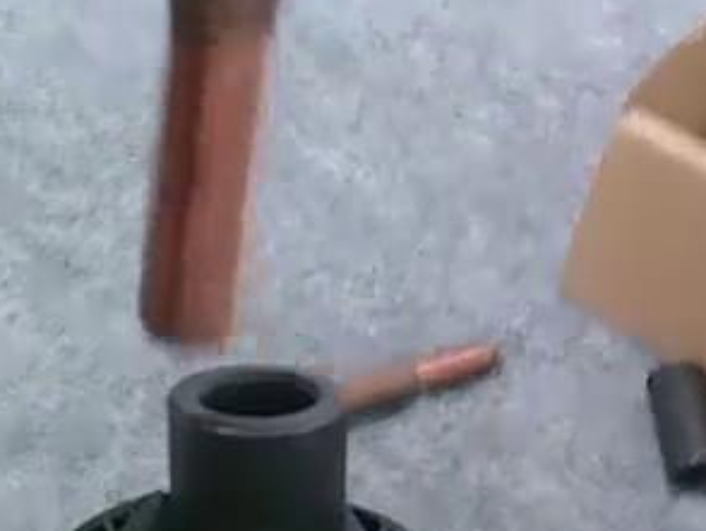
Quick one: depth of the loose sleeve seen at column 692, row 424? Answer in cm. Roughly is fine. Write numbers in words.
Answer:
thirty centimetres
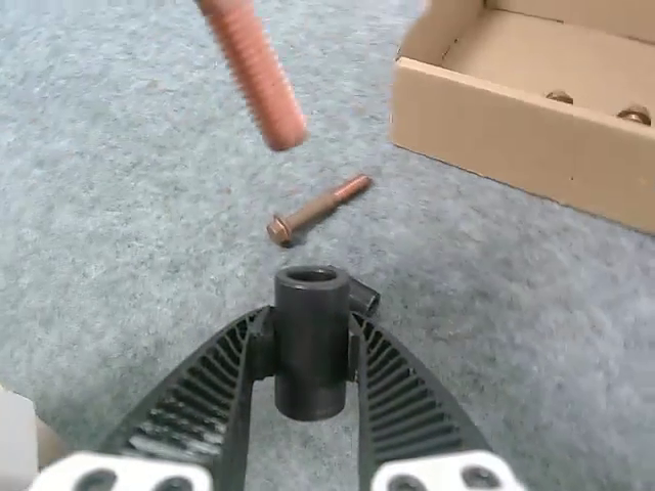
Quick one: depth of the black sleeve seen at column 309, row 349? Answer in cm. Roughly is fine. Write numbers in words.
Answer:
twelve centimetres
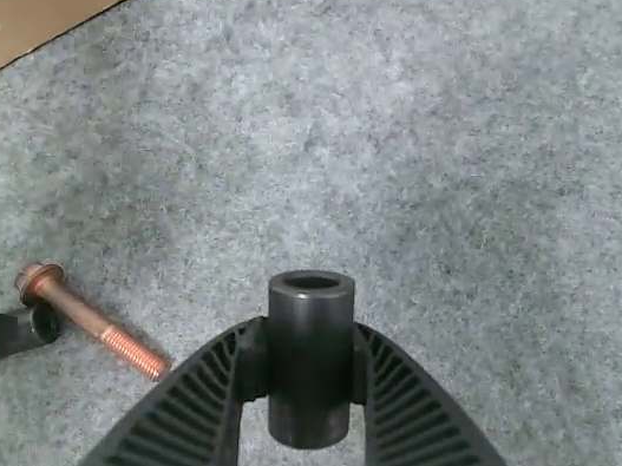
Quick one: depth of the held sleeve seen at column 312, row 307? Answer in cm. Roughly is fine. Write numbers in words.
Answer:
eleven centimetres
